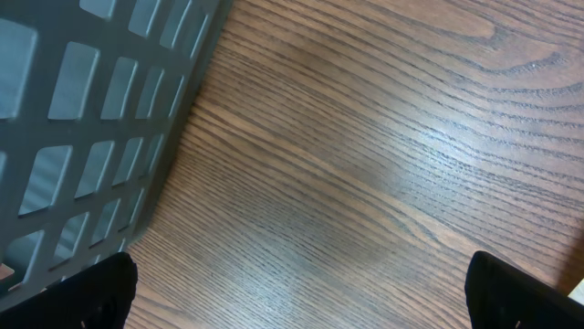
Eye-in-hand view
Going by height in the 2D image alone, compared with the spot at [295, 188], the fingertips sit lower.
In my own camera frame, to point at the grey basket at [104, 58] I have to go up.
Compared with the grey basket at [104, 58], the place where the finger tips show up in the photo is lower.
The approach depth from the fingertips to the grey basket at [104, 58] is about 5.8 cm.
